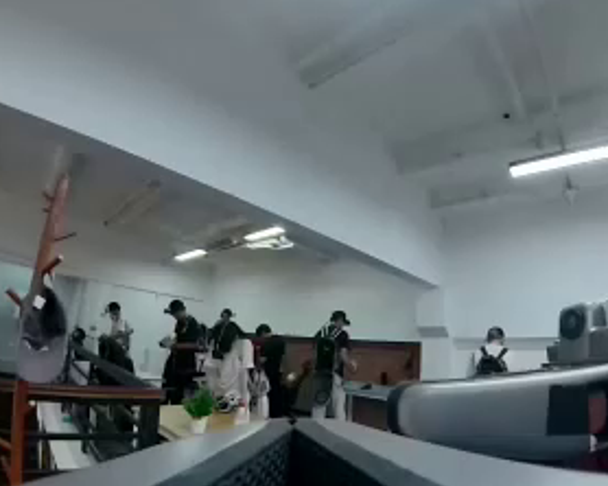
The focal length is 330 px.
- what is distance of the coat stand at (x=53, y=235) to the camera
- 2.7 feet.
- How far away does the spot at pixel (x=47, y=276) sit from the point where this was shot?
- 2.6 feet.
- Can you tell how far the spot at pixel (x=134, y=99) is from the camera?
- 5.4 feet.
- Give the range difference of the spot at pixel (x=121, y=182) relative to the spot at pixel (x=49, y=309).
- 12.5 feet.
- Less than 0.6 feet from the camera: is that where the spot at pixel (x=473, y=410) is?
- Yes.
- Camera-to-spot at pixel (x=291, y=333) range?
- 18.1 feet.
